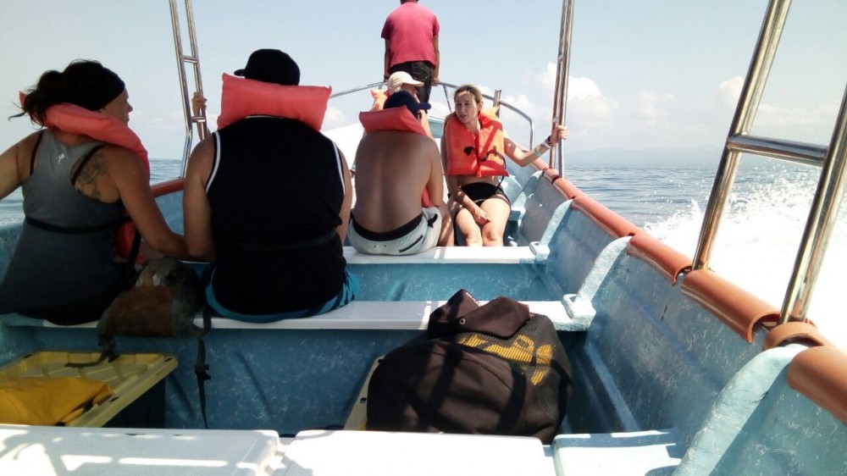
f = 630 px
- Give me the width of the black duffel bag located at (475, 374), please. I need it in meters. Digits only.
= 0.49
- Range to the man in black tank top located at (271, 210), in meters? Digits only.
= 1.95
- Determine the physical width of the black headband located at (95, 88). I need it in meters. Digits only.
= 0.19
- Could you tell me the width of the man in black tank top located at (271, 210), in meters? Digits only.
= 0.53
